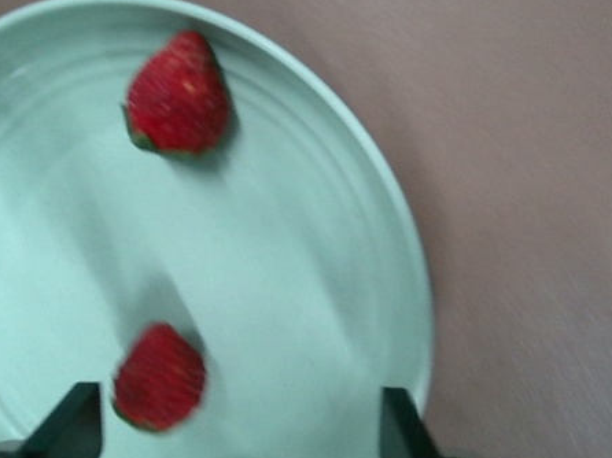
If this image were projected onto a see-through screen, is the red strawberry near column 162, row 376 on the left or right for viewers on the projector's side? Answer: Left.
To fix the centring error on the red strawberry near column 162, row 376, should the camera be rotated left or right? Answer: Left.
